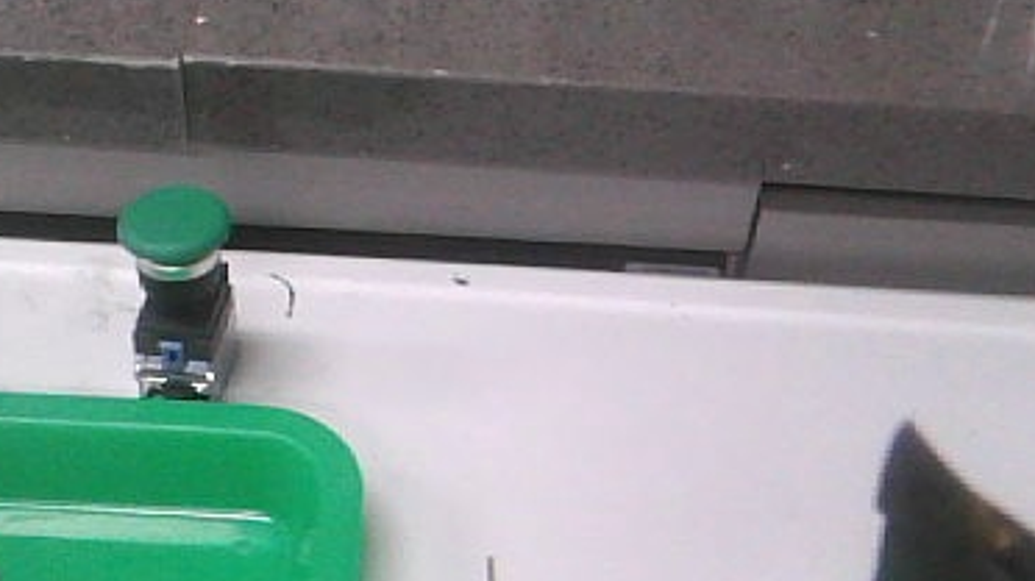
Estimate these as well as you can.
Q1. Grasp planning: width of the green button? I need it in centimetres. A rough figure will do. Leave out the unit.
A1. 4

